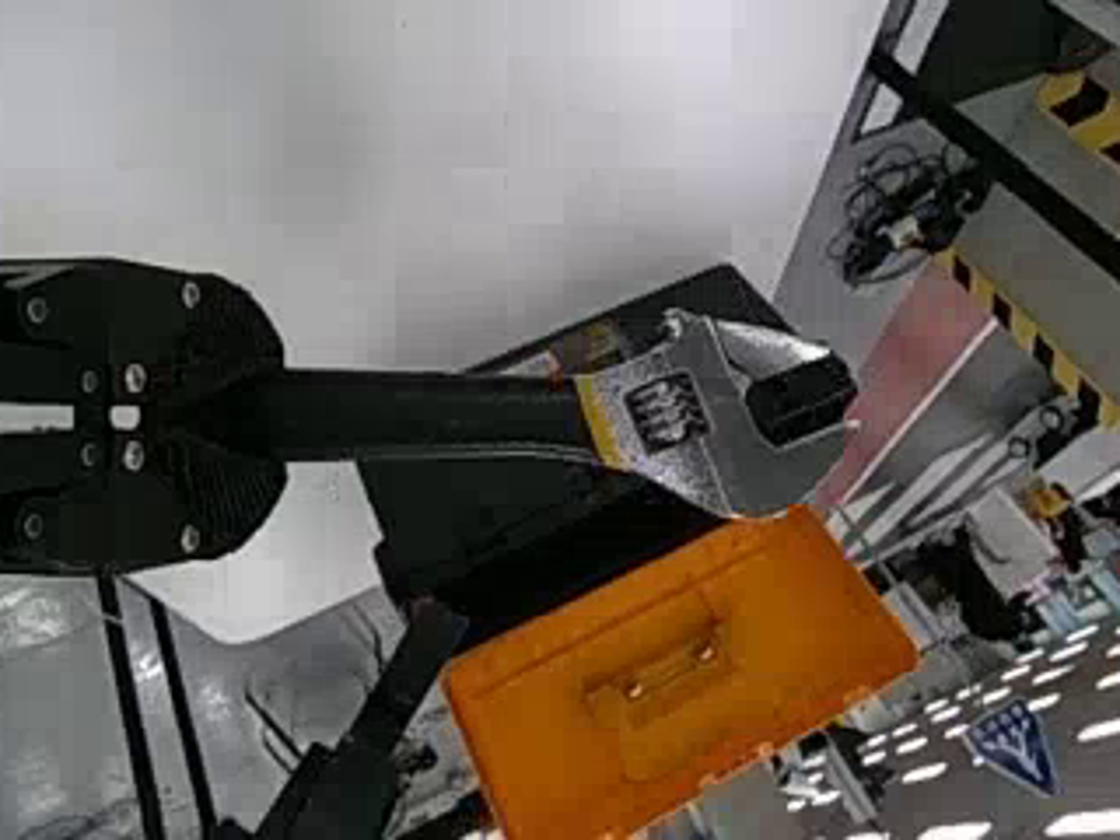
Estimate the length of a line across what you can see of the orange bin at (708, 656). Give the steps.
Physical size: about 36.4 cm
Edge pixels: (479, 778), (864, 586)
Size in pixels = sqrt((864 - 479)^2 + (778 - 586)^2) = 430 px
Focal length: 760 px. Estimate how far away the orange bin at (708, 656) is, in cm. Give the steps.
Distance = focal length * physical size / size in pixels = 760 * 36.4 / 430 = 64.3 cm
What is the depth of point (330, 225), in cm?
40.3
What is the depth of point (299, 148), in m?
0.358
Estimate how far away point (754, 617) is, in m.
0.669
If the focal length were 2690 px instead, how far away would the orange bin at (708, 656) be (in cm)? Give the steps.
Distance = focal length * physical size / size in pixels = 2690 * 36.4 / 430 = 227.7 cm
